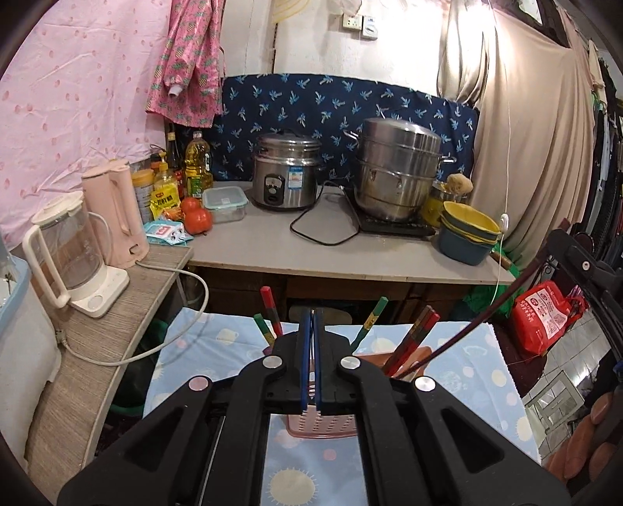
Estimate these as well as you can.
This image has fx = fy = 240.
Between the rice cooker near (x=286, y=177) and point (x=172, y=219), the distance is 15.5 in.
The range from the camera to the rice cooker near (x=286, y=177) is 29.8 in.
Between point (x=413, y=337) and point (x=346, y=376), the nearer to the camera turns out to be point (x=346, y=376).
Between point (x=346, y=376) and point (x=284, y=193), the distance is 29.8 in.
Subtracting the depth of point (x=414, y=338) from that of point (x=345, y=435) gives 1.5 in.
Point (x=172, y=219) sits 25.7 in from the camera.
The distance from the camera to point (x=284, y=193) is 30.8 in.
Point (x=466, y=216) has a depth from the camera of 29.2 in.
